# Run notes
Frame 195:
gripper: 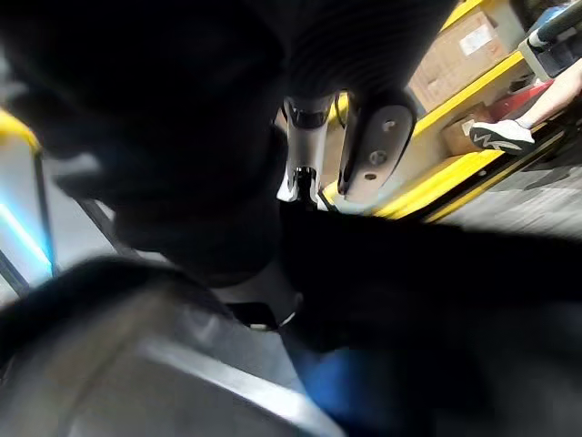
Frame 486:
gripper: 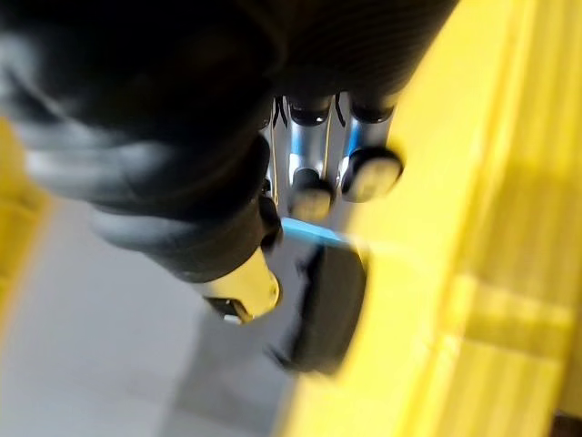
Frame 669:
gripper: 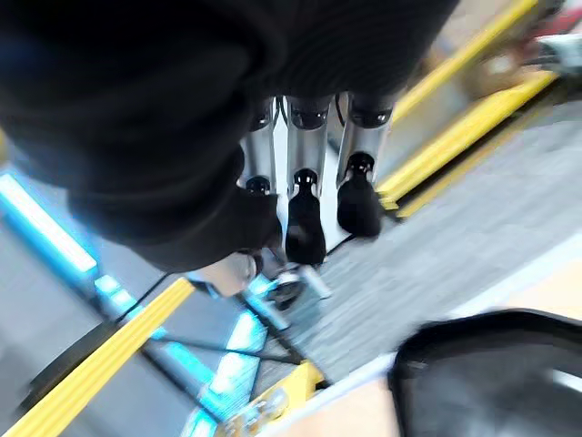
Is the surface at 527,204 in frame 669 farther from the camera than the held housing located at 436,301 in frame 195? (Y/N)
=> Y
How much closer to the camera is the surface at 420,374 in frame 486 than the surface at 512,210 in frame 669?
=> 94.3 centimeters
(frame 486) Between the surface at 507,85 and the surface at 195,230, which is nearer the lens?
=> the surface at 195,230
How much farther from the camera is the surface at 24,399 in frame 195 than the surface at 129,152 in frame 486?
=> 2.2 centimeters
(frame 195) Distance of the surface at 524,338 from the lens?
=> 7.0 centimeters
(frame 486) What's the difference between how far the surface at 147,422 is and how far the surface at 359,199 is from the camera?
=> 54.9 centimeters
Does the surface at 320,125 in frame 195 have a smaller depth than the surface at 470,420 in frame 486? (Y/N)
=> Y
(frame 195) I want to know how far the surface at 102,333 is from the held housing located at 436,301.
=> 9.8 centimeters
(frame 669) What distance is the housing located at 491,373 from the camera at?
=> 20.6 centimeters
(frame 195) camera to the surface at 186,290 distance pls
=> 8.3 centimeters
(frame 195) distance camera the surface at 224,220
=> 6.2 centimeters
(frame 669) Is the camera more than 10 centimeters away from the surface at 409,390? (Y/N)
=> Y
